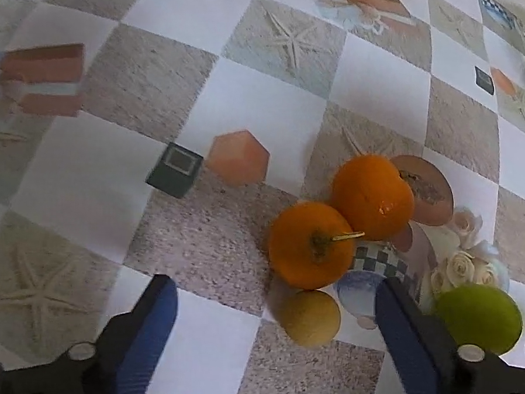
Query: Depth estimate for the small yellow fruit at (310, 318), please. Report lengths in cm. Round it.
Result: 14
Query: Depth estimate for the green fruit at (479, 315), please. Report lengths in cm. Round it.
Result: 15
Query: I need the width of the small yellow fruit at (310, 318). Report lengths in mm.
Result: 24
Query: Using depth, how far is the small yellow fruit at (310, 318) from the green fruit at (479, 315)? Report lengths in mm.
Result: 87
